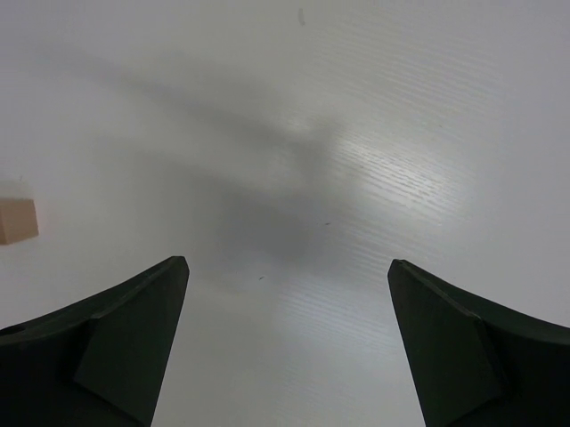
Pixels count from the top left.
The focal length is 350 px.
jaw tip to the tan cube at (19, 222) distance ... 23.9 centimeters
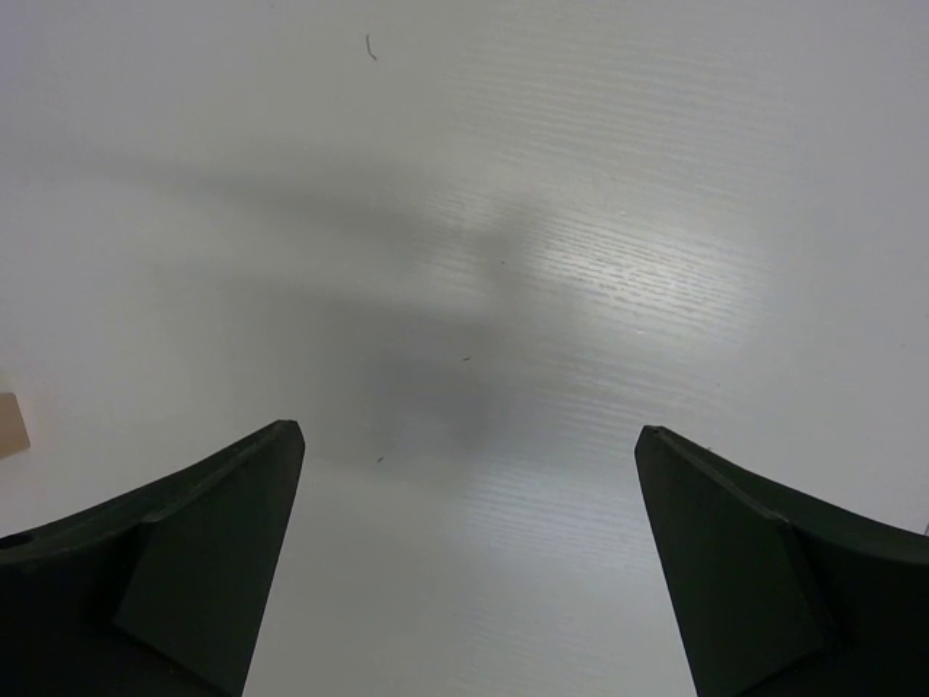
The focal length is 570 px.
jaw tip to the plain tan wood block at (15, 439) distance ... 27.5 centimeters
